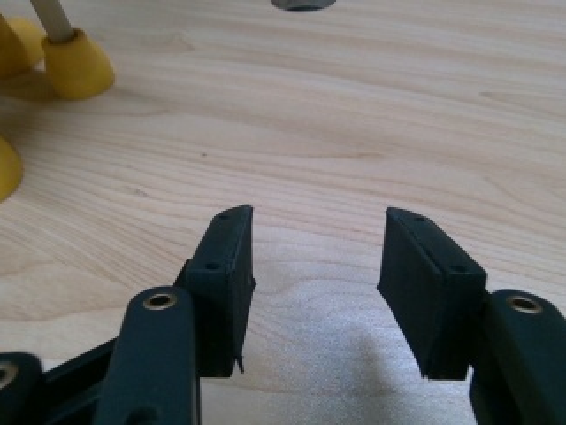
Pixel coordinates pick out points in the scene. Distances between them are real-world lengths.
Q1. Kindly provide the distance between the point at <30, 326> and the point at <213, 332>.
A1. 3.9 inches

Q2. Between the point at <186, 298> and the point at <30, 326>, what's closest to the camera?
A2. The point at <186, 298>

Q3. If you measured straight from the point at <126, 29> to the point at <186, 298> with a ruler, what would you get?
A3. 10.4 inches

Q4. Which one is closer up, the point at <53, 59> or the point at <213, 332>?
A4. The point at <213, 332>

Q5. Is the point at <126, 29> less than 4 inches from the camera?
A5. No

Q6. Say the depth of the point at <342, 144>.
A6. 7.2 inches

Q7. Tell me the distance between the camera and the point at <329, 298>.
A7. 5.3 inches

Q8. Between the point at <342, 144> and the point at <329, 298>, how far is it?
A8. 3.1 inches

